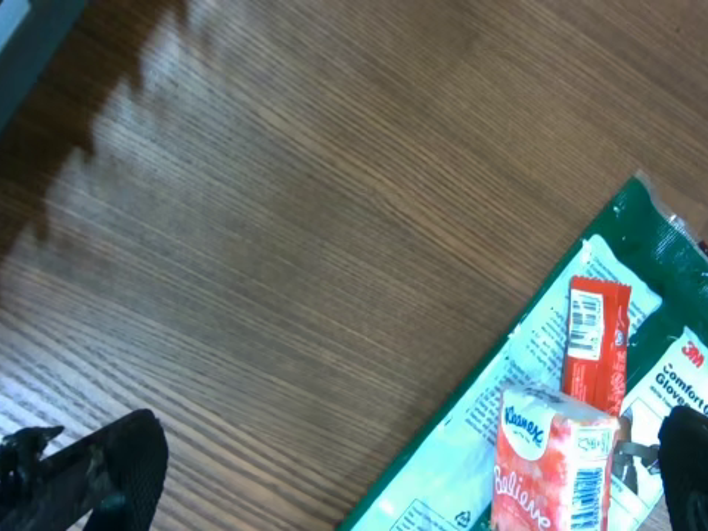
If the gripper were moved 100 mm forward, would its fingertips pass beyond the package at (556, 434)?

Yes

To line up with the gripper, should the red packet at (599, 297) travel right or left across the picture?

Left

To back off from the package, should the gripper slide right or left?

Left

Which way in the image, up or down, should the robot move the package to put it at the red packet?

Up

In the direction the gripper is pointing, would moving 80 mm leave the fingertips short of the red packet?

Yes

